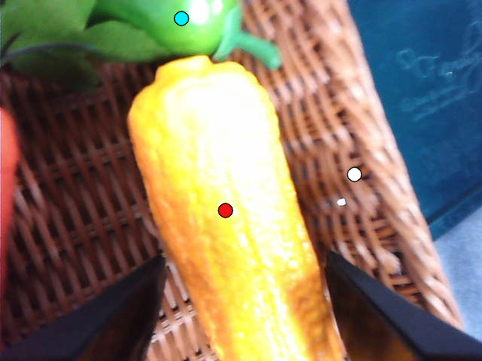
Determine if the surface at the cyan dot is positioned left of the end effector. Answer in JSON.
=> {"answer": true}
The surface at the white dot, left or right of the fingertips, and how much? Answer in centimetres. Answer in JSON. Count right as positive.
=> {"right_cm": 3.6}
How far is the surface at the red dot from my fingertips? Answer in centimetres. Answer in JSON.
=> {"answer_cm": 3.6}
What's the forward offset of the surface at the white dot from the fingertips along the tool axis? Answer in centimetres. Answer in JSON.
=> {"answer_cm": 0.6}
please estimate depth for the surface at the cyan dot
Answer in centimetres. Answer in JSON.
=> {"answer_cm": 9.9}
